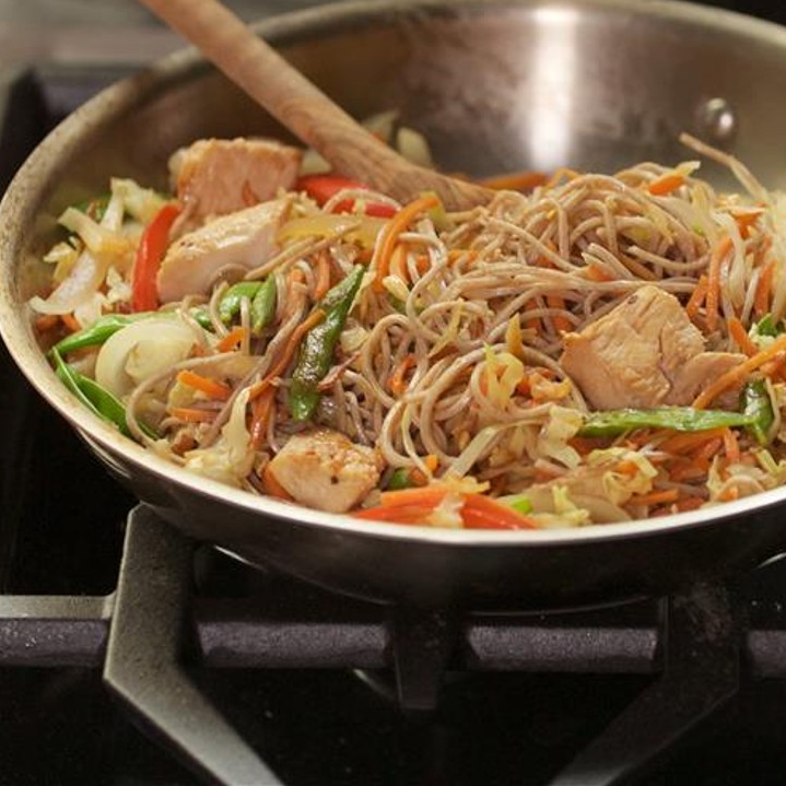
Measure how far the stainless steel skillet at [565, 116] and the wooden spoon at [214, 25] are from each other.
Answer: 12 cm
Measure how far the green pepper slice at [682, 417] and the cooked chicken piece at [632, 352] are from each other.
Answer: 2 cm
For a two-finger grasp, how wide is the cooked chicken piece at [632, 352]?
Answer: 3 cm
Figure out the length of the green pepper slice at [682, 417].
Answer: 5 cm
